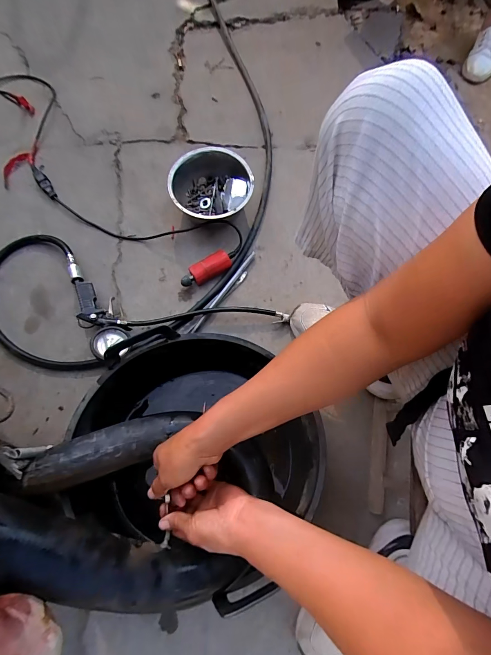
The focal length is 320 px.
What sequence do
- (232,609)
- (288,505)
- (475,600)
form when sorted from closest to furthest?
(475,600), (232,609), (288,505)

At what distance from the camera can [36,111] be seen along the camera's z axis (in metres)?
0.82

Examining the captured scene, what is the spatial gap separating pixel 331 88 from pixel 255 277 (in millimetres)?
745

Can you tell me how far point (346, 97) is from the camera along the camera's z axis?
28.8cm

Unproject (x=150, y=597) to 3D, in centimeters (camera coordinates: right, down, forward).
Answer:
(-10.9, 30.7, 36.9)

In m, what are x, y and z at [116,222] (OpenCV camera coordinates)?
(-0.300, -0.245, 0.753)

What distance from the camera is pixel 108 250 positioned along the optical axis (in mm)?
731

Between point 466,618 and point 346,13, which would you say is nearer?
point 466,618

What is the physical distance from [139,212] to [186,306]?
251mm

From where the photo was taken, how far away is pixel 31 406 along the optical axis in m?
0.63

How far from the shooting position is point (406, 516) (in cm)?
56.0

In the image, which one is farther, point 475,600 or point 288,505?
point 288,505

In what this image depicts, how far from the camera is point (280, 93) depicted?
0.97 metres

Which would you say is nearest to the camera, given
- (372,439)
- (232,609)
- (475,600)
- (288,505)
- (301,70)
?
(475,600)

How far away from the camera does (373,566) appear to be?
28.8 cm

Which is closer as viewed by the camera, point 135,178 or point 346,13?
point 135,178

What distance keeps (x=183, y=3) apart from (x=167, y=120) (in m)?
0.40

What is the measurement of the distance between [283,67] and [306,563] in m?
1.22

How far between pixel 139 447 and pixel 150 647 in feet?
1.14

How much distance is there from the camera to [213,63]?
889mm

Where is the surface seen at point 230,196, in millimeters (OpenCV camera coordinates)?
(-34, -294, 728)

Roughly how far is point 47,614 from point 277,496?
0.32 meters

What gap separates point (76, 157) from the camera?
78.6cm
